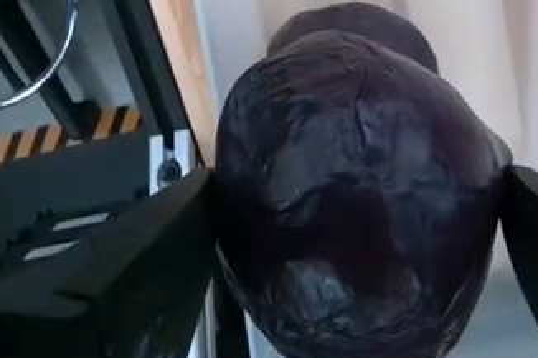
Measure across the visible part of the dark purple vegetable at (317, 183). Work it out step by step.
Physical span ≈ 5.1 cm
Edges: (217, 163), (497, 220)
Span in pixels = √((497 − 217)² + (220 − 163)²) = 286 px
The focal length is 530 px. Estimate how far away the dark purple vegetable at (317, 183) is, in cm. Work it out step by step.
Depth = focal length × physical span ÷ span in pixels = 530 × 5.1 ÷ 286 = 9.5 cm
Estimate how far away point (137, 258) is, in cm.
6.7
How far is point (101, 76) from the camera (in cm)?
114.3
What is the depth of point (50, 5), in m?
1.081
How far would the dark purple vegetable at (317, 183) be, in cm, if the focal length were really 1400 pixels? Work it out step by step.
Depth = focal length × physical span ÷ span in pixels = 1400 × 5.1 ÷ 286 = 25.0 cm
